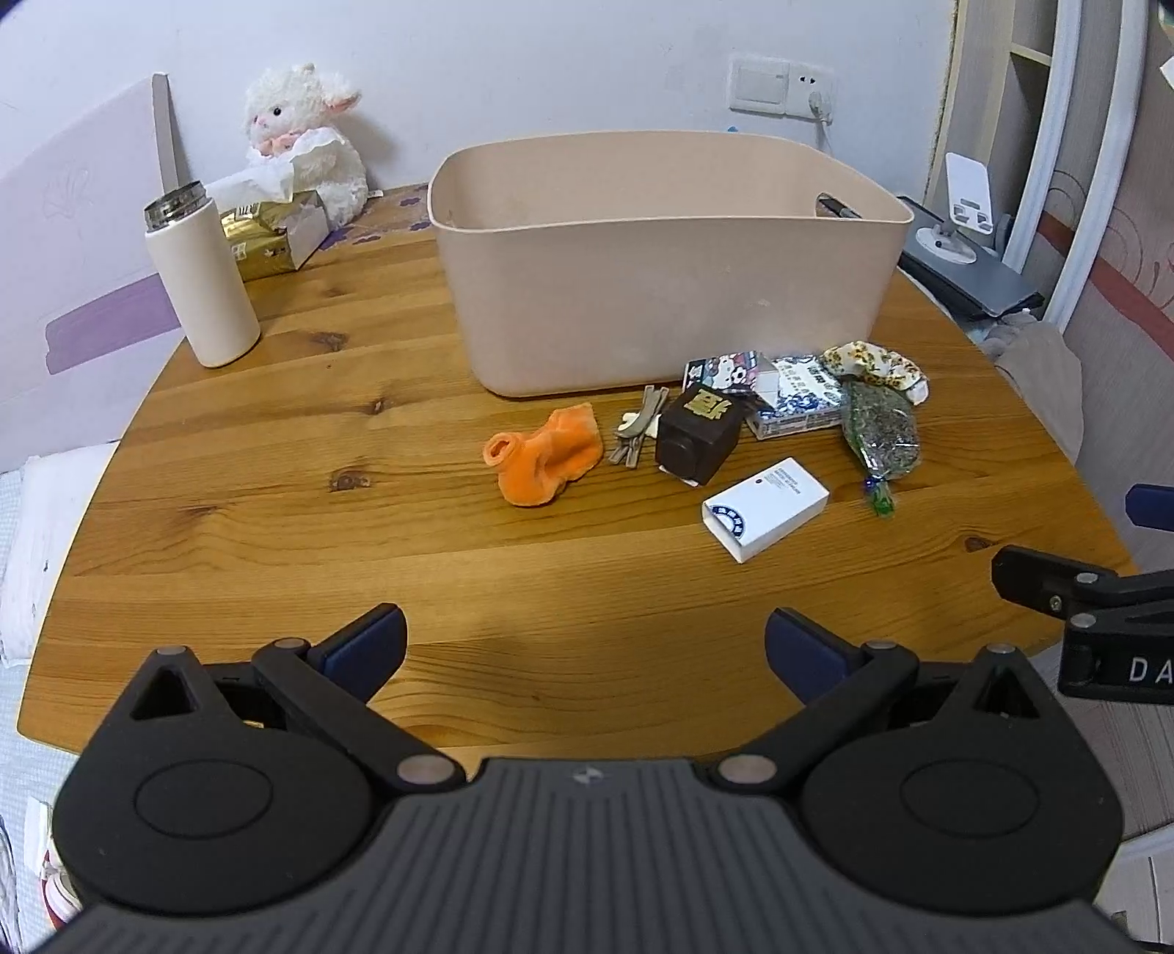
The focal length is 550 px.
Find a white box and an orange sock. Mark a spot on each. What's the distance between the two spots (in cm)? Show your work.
White box: pixel (752, 514), depth ≈ 25.7 cm
Orange sock: pixel (536, 465), depth ≈ 27.0 cm
Offset across the image ≈ 10.8 cm
Depth offset = 27.0 - 25.7 = 1.3 cm
Distance = √(offset across the image² + depth offset²) = √(10.8² + 1.3²) = 10.9 cm
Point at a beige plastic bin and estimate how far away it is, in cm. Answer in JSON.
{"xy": [601, 260], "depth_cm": 25.6}
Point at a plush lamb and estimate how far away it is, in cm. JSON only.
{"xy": [295, 104], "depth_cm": 46.0}
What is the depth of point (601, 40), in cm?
54.9
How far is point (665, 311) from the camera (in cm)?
28.7
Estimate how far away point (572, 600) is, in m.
0.245
